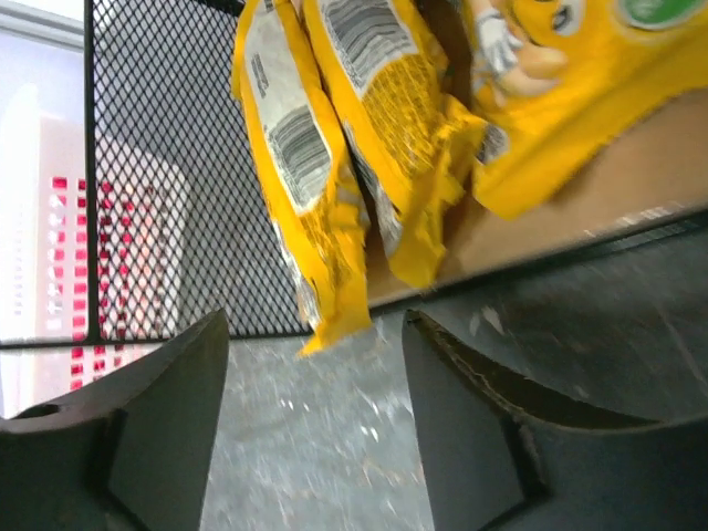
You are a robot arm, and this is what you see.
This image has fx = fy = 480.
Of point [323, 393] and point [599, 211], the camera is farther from point [323, 393].
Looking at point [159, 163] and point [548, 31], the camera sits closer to point [548, 31].
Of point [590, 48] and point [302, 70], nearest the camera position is point [590, 48].
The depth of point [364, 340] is 19 cm.
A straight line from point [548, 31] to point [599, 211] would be 4 cm long.
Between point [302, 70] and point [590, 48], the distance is 9 cm.
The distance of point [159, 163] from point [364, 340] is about 21 cm.
